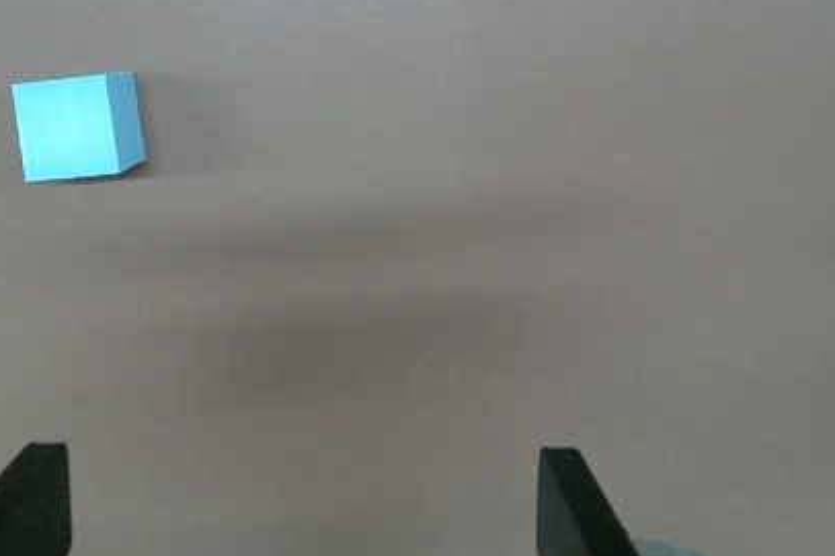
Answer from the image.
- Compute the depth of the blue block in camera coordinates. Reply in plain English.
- In camera coordinates, the blue block has a depth of 48.8 centimeters.
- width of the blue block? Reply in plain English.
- The width of the blue block is 7.3 centimeters.
